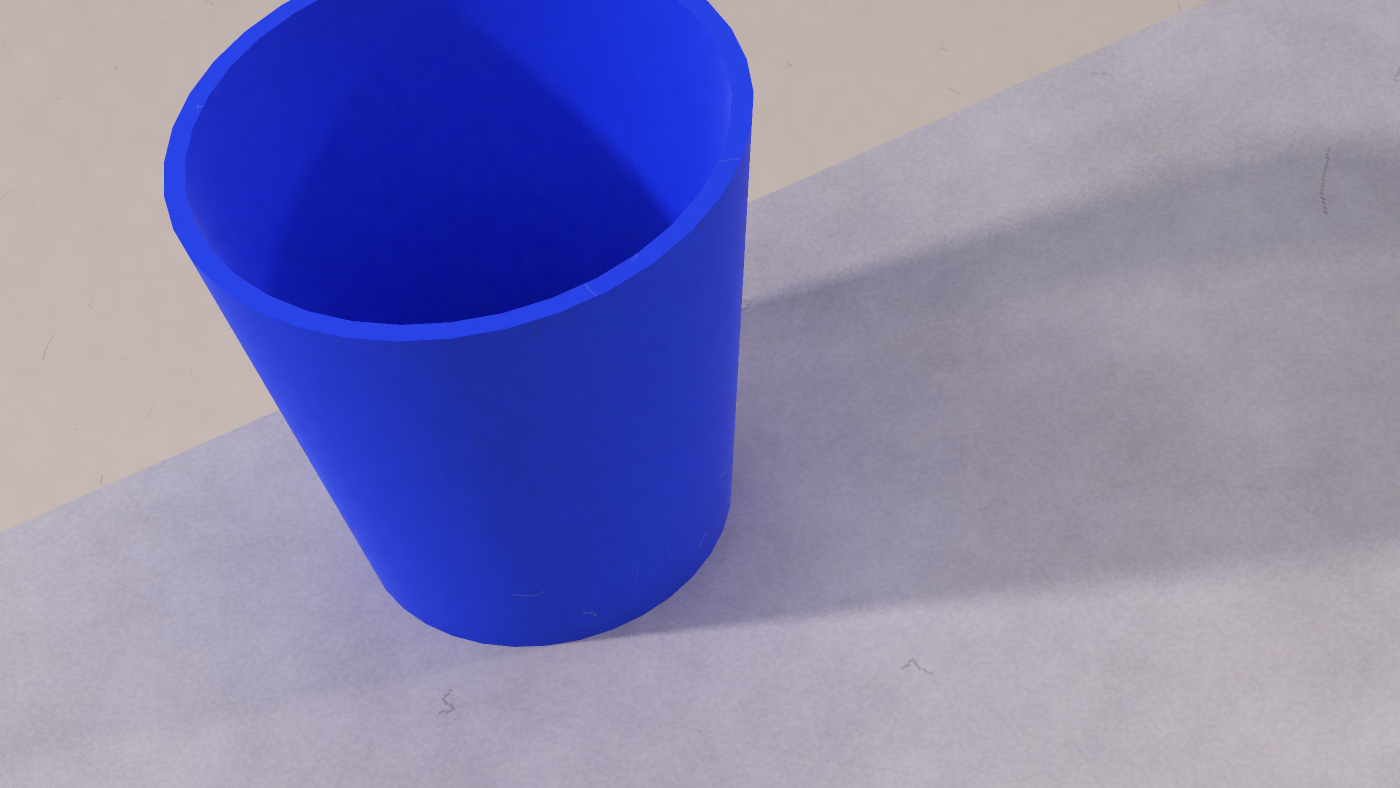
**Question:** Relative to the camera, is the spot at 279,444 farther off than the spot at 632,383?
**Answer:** yes

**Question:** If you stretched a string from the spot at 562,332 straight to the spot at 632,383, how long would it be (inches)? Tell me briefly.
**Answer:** Roughly 0.8 inches in a straight line.

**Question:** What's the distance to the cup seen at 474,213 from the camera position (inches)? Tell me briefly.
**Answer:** About 19.4 inches.

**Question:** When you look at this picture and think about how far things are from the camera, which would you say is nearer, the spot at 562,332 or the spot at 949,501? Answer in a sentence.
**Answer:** That's the spot at 562,332.

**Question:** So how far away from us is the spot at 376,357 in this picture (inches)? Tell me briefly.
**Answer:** Somewhere near 16.4 inches.

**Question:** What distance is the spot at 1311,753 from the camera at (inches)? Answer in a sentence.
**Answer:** That's 17.5 inches.

